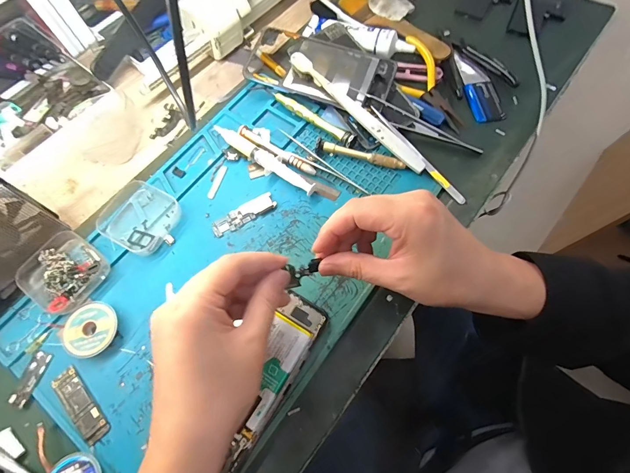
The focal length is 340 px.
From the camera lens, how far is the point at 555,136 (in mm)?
1506

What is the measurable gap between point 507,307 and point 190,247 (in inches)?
10.69

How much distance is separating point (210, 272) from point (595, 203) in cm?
137.2

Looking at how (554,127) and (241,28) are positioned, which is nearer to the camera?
(241,28)

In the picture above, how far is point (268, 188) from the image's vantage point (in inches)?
13.56

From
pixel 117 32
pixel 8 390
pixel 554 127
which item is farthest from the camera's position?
pixel 554 127

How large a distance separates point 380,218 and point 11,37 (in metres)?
0.523

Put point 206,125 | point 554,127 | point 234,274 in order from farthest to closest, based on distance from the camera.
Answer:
point 554,127 → point 206,125 → point 234,274

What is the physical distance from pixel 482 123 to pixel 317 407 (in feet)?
1.083

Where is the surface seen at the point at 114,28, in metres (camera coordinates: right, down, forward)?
(-0.250, -0.259, 0.422)

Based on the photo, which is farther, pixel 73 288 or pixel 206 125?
pixel 206 125

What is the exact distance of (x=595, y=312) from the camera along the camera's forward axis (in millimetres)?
261

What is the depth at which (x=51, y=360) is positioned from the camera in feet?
0.940

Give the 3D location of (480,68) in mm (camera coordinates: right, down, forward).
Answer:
(195, -197, 397)

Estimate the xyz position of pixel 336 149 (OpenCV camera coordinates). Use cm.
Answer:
(2.2, -8.9, 34.9)

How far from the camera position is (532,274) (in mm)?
242

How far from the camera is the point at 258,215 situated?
333 mm

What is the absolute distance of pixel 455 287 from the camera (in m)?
0.231

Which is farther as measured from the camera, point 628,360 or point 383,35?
point 383,35

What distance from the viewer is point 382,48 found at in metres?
0.389

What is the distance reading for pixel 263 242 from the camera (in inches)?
12.78

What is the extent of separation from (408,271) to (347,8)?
1.229ft

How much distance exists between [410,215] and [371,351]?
0.132 metres
